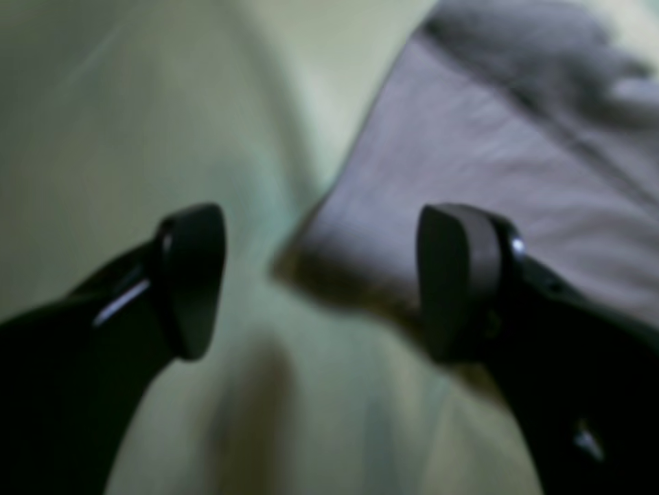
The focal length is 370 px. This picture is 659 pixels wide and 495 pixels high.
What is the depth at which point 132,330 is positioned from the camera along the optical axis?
2.81 inches

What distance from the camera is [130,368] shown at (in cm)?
7.1

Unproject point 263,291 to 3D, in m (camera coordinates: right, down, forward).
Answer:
(-0.032, 0.022, 0.181)

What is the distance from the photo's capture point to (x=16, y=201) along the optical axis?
0.529ft

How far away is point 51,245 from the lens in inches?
6.31

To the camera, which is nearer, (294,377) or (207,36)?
(294,377)

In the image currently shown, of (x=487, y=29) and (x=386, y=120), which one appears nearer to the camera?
(x=386, y=120)

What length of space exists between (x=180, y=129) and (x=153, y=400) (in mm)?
131

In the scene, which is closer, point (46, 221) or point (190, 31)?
point (46, 221)

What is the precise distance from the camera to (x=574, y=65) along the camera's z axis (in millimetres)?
298

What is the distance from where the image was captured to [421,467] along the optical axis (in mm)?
177

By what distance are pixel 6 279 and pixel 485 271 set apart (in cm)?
18.3

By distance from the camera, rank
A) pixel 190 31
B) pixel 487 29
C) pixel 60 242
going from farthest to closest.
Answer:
pixel 487 29 → pixel 190 31 → pixel 60 242

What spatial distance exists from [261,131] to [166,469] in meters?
0.166

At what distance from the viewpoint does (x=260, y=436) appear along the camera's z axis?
16.2 centimetres

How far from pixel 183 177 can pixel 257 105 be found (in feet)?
0.195

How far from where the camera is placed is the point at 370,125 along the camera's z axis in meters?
0.226

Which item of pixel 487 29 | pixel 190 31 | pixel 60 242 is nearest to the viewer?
pixel 60 242

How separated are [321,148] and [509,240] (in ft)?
0.492

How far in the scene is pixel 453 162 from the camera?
234mm

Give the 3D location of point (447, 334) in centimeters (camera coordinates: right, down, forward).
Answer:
(2.8, 2.1, 8.8)

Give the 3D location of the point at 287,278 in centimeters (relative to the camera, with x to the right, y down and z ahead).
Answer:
(-2.1, 1.6, 18.6)

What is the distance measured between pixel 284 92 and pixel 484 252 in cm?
17.5
